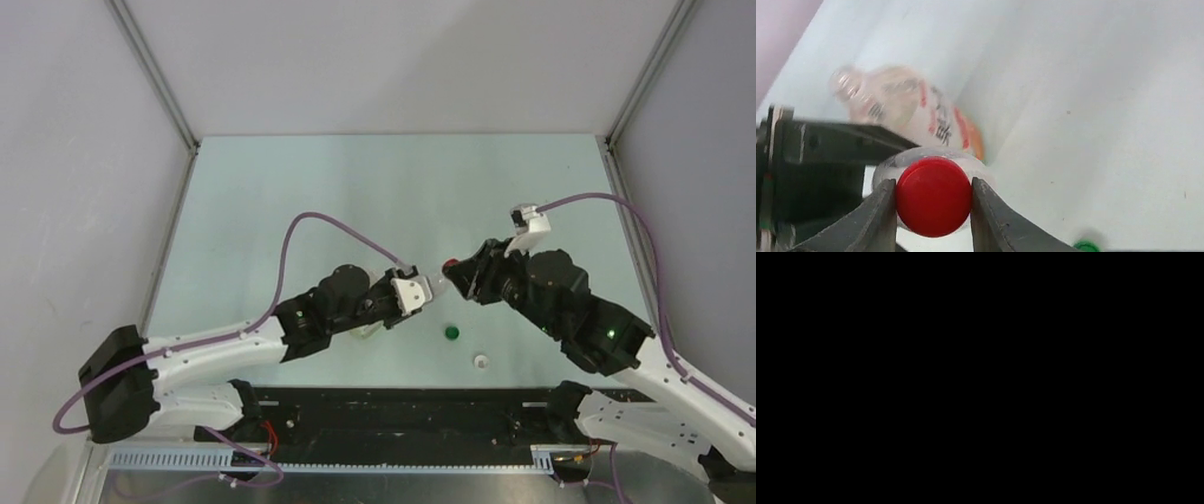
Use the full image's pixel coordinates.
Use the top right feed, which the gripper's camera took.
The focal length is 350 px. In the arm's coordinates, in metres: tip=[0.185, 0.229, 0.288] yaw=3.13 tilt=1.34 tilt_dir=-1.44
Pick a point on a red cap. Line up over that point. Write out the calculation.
Red cap: at (932, 197)
Going straight down, the gripper lands at: (934, 187)
Offset right in the picture: about 0.006 m
Offset up in the picture: about -0.008 m
Picture right, in the arm's axes = (cos(yaw), sin(yaw)) = (cos(3.13), sin(3.13)) = (-1.000, 0.012)
Picture up, in the arm's axes = (-sin(yaw), cos(yaw)) = (-0.012, -1.000)
Move = offset right * picture right + offset up * picture up = 0.006 * (-1.000, 0.012) + (-0.008) * (-0.012, -1.000) = (-0.006, 0.008) m
Target = tip + move = (0.185, 0.229) + (-0.006, 0.008) = (0.179, 0.237) m
Distance to move = sqrt((-0.006)^2 + 0.008^2) = 0.010 m
Lined up to begin with (within 0.02 m)? 0.010 < 0.02, so yes
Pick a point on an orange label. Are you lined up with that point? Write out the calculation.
Orange label: at (906, 105)
Going straight down, the gripper lands at: (934, 187)
Offset right in the picture: about -0.082 m
Offset up in the picture: about 0.110 m
Picture right, in the arm's axes = (cos(yaw), sin(yaw)) = (cos(3.13), sin(3.13)) = (-1.000, 0.012)
Picture up, in the arm's axes = (-sin(yaw), cos(yaw)) = (-0.012, -1.000)
Move = offset right * picture right + offset up * picture up = -0.082 * (-1.000, 0.012) + 0.110 * (-0.012, -1.000) = (0.081, -0.111) m
Target = tip + move = (0.185, 0.229) + (0.081, -0.111) = (0.266, 0.118) m
Distance to move = sqrt(0.081^2 + (-0.111)^2) = 0.137 m
Lined up (within 0.02 m)? 0.137 >= 0.02, so no
